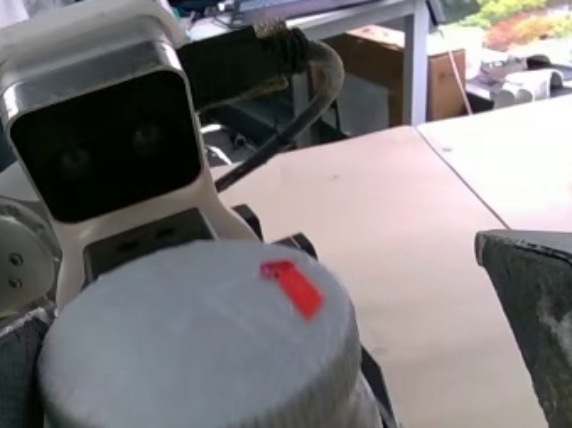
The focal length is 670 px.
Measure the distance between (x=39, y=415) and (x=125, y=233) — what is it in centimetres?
7.8

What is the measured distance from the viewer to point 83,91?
0.134 meters

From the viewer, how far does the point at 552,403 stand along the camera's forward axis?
8.5cm

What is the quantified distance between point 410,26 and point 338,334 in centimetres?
144.8

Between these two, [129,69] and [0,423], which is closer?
[0,423]

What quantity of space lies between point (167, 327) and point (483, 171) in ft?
1.905

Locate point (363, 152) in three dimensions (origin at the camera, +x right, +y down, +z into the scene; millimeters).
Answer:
(78, -62, 706)

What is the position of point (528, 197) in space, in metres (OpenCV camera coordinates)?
(0.202, -0.012, 0.585)

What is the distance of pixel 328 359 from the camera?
8.7 centimetres

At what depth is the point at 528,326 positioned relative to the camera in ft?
0.298

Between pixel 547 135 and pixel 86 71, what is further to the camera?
pixel 547 135

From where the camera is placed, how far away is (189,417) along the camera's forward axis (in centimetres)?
7.3

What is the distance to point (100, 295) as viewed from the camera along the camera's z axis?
0.334 ft

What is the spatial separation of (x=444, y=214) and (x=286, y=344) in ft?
1.641

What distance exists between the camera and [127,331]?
0.302 ft

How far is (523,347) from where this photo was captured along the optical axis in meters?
0.093

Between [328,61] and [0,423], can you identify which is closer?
[0,423]
